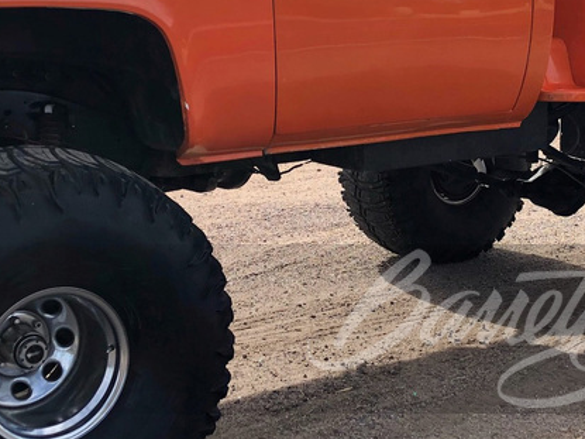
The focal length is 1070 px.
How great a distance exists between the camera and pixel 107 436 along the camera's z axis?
9.68 feet

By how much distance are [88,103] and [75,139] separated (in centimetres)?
15

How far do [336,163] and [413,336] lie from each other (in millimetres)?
1106

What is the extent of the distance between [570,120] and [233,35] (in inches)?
91.5

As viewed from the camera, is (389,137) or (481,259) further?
(481,259)

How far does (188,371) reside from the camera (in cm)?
302

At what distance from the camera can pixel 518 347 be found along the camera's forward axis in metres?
4.49

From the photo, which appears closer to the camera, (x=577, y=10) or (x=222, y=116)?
(x=222, y=116)

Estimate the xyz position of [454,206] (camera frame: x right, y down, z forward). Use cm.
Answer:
(84, -7, 553)

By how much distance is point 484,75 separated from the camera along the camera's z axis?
3.73 metres

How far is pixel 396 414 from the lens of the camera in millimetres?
3811

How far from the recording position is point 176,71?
308 centimetres

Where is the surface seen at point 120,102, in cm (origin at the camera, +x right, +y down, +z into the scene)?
(-57, -39, 350)

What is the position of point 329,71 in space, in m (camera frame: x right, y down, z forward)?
(0.12, -0.47, 3.35)

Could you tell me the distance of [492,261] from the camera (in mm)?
5806

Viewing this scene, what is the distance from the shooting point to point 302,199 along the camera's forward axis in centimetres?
708

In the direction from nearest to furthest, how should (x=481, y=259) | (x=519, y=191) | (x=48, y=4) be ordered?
(x=48, y=4), (x=519, y=191), (x=481, y=259)

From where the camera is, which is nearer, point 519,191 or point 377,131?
point 377,131

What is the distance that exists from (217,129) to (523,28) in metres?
1.26

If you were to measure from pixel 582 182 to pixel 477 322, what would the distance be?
2.53ft

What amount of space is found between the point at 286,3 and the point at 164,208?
2.47 ft

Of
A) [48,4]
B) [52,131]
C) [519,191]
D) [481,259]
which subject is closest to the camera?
[48,4]

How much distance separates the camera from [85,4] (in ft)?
9.32
